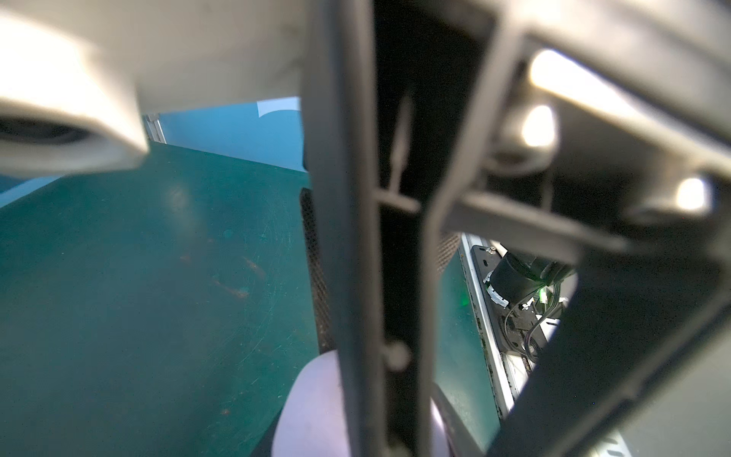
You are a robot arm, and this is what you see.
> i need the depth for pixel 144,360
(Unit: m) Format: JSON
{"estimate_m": 0.268}
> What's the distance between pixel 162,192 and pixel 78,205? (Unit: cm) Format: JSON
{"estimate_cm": 11.1}
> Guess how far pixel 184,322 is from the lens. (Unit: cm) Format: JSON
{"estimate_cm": 30.2}
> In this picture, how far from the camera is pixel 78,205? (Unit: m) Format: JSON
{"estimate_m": 0.408}
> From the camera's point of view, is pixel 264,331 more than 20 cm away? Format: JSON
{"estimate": true}
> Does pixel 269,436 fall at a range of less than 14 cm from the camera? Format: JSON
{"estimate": true}
